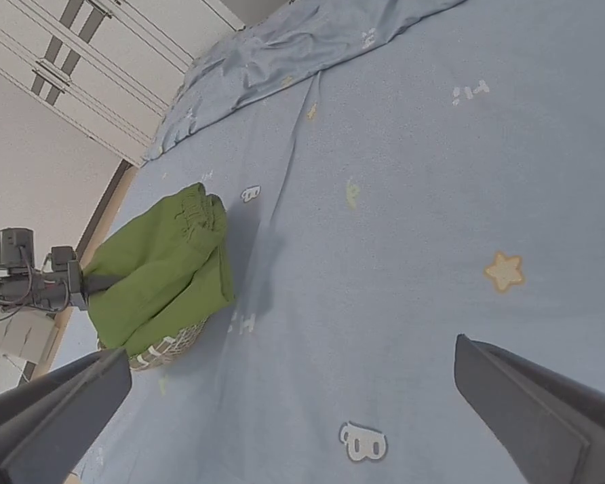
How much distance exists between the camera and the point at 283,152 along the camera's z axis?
62.7cm

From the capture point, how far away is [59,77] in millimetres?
1631

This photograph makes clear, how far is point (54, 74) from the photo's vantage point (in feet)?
5.283

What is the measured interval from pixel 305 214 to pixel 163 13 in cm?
124.8

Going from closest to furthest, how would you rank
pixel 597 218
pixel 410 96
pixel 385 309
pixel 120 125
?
1. pixel 597 218
2. pixel 385 309
3. pixel 410 96
4. pixel 120 125

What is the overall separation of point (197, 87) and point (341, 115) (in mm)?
672

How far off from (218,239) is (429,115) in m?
0.338

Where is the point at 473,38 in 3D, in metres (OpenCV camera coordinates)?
(0.255, -0.286, 0.430)

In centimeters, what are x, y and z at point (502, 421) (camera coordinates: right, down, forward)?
(4.6, 4.3, 7.3)

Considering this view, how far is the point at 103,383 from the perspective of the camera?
77mm

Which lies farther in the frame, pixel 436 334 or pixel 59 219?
pixel 59 219

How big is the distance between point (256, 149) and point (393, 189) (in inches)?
14.40

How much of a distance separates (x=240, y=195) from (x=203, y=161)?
0.903 feet

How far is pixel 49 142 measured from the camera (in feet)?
8.700

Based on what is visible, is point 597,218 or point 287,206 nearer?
point 597,218

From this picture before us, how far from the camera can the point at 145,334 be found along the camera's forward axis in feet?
1.553

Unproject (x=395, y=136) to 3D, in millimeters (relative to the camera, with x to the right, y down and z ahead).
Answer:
(128, -140, 457)

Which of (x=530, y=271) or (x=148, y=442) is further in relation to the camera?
(x=148, y=442)

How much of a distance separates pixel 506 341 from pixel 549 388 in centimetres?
24.4

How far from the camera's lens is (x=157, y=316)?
1.562ft

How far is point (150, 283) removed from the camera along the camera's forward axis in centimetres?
47.0

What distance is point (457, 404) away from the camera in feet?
0.904

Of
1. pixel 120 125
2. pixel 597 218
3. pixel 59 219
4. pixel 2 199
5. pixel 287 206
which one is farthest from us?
pixel 59 219
